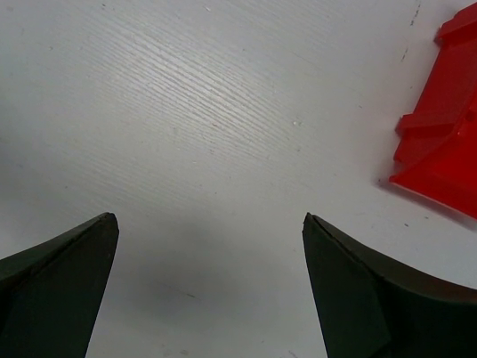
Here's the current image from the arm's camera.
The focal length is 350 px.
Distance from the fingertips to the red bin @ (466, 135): 8.0 inches.
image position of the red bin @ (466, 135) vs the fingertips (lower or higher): Higher.
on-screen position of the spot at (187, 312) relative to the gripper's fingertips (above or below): Below.
